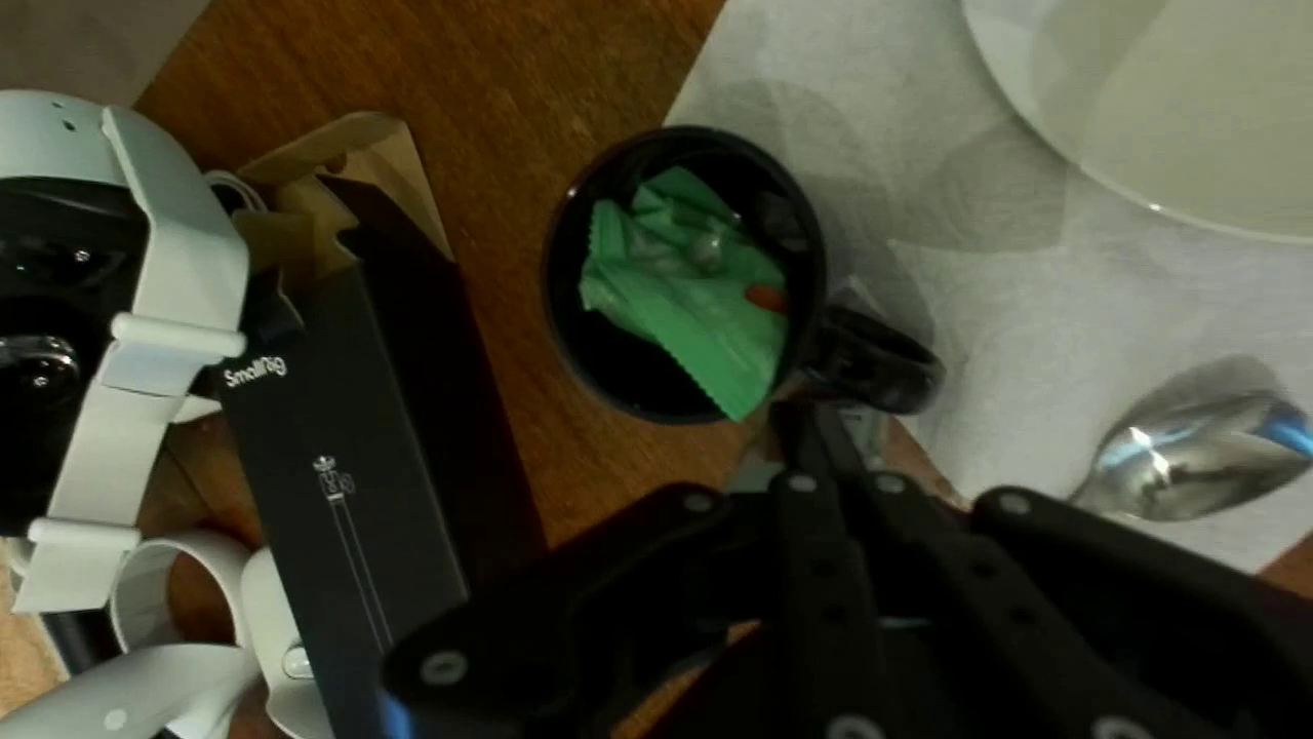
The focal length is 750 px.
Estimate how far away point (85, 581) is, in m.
0.323
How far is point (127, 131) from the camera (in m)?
0.302
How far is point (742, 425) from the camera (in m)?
0.305
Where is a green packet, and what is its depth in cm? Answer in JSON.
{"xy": [683, 304], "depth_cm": 21.4}
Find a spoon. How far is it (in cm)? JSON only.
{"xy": [1194, 458], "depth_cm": 23.8}
